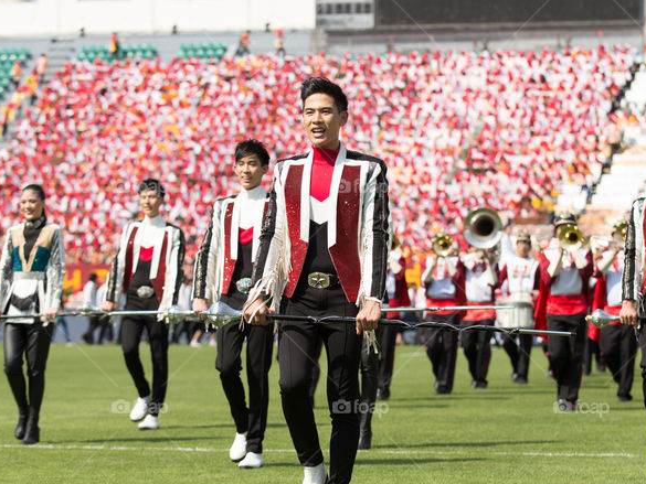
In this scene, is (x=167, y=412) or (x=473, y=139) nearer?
(x=167, y=412)

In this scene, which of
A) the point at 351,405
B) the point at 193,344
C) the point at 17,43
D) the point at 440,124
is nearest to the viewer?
the point at 351,405

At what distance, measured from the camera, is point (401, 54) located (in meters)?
45.4

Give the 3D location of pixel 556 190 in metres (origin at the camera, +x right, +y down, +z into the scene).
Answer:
(6.22, -1.38, 37.82)

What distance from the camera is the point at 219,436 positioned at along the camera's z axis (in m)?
12.7

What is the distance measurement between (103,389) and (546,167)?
70.9ft

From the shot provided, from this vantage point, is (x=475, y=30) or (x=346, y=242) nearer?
(x=346, y=242)

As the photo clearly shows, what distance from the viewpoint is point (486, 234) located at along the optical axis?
20.1 meters

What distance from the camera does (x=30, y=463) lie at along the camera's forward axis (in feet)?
34.1

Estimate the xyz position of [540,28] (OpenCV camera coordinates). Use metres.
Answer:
(6.78, -6.68, 44.07)

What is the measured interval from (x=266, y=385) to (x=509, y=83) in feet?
109

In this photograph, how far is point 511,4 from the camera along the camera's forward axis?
43753 millimetres

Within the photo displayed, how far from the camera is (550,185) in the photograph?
124 feet

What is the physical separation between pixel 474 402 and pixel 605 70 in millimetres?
27134

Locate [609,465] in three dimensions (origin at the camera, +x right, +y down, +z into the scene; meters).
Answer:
(2.00, 1.57, 9.94)

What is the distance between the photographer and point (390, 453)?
1109 centimetres

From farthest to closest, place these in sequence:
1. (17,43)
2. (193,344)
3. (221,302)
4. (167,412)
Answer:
(17,43), (193,344), (167,412), (221,302)

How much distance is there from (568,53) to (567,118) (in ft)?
12.7

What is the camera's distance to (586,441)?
38.7ft

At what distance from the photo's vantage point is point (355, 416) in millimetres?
7215

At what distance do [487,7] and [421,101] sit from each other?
3889mm

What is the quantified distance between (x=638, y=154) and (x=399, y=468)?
100.0 feet

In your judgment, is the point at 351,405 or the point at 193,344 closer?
the point at 351,405
